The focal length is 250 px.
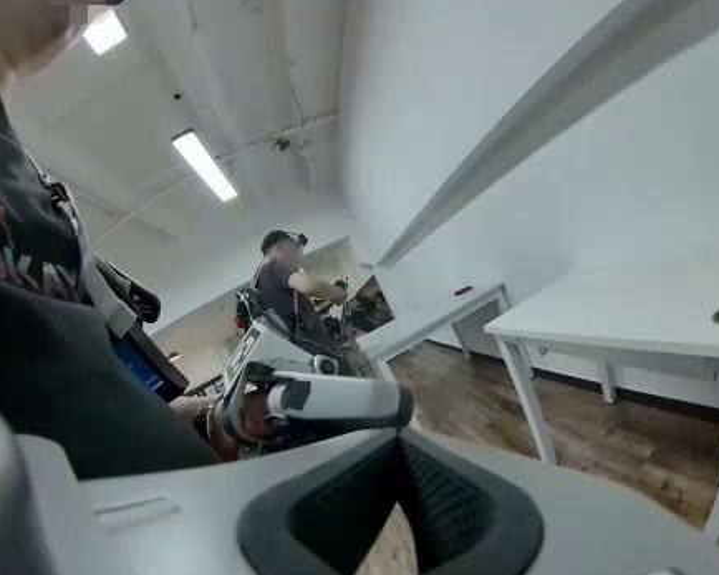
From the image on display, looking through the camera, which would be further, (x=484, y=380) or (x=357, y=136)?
(x=357, y=136)

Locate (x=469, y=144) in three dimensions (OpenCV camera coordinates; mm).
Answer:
(495, -685, 1028)

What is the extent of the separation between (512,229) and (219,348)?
441.0 cm

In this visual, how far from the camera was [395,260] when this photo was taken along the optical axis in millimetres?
3280

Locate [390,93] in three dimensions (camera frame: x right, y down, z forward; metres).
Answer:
(0.157, -1.268, 1.418)

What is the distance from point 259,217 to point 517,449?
4.194 meters

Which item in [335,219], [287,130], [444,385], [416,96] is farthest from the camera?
[335,219]

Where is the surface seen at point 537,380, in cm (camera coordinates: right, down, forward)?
(118.5, 61.9, 134.4)

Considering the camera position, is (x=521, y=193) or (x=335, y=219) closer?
(x=521, y=193)

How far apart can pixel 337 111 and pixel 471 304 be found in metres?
2.456

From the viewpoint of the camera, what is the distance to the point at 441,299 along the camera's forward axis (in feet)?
6.697

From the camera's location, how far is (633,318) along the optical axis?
0.325 metres

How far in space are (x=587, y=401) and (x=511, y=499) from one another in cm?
152.0

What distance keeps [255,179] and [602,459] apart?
4174mm

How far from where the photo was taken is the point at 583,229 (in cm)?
76.5

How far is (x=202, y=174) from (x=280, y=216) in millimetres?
1740

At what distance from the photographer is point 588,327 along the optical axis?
41.1 centimetres

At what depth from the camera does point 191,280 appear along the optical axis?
3696 mm

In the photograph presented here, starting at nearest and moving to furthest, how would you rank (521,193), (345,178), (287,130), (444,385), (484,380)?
(521,193), (484,380), (444,385), (287,130), (345,178)

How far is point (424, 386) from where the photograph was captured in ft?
7.316

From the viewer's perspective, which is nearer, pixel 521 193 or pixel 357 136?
pixel 521 193

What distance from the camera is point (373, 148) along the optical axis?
2037 millimetres

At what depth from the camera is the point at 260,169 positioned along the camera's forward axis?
3.090 m
